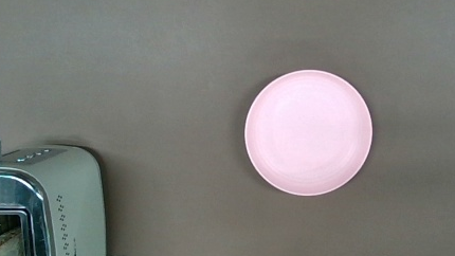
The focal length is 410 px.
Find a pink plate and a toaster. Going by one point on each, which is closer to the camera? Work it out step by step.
Pink plate: at (308, 134), depth ~ 66.3 cm
Toaster: at (42, 192), depth ~ 50.3 cm
Comparison: 50.3 < 66.3
Answer: toaster
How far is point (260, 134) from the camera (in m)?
0.658
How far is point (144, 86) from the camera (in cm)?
65.2
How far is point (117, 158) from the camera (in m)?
0.668
